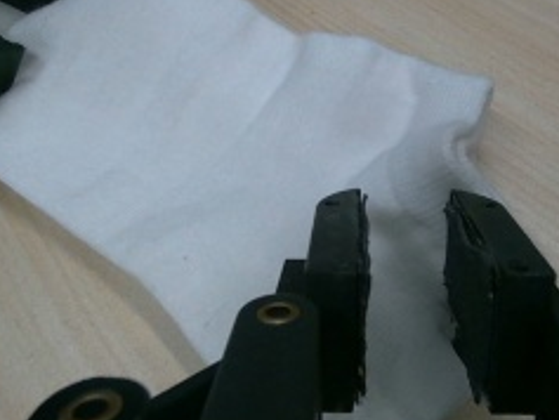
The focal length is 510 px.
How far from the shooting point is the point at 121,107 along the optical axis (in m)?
0.149

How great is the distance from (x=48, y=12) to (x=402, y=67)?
0.372 ft

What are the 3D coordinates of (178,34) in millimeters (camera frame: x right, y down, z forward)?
(-29, -52, 157)

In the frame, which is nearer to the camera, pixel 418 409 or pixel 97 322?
pixel 418 409

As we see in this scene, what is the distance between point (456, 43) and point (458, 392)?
10.2 cm

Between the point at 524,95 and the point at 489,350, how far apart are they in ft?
0.294

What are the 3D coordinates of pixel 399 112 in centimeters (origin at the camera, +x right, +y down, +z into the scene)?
(2.9, -2.3, 11.9)

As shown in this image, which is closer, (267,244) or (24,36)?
(267,244)

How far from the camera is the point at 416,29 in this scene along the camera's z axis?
0.493ft

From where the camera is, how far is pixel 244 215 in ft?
0.390

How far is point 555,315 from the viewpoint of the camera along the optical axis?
6.4 centimetres

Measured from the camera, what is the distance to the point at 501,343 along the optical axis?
0.069 meters

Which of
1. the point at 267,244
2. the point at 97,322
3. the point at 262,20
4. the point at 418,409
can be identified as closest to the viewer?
the point at 418,409

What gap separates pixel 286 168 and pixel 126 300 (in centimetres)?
5.0

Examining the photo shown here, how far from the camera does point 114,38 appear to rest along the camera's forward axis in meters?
0.161

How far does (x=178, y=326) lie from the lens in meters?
0.113

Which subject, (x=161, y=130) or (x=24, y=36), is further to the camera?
(x=24, y=36)

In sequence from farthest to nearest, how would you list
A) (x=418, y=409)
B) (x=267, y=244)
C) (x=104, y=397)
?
(x=267, y=244), (x=418, y=409), (x=104, y=397)

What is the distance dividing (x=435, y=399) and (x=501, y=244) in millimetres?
32

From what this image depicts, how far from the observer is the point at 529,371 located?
0.069 meters

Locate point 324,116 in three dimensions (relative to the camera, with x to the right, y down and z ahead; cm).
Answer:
(1.2, -2.3, 12.8)

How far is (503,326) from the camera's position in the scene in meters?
0.068

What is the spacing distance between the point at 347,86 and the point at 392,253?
50 millimetres
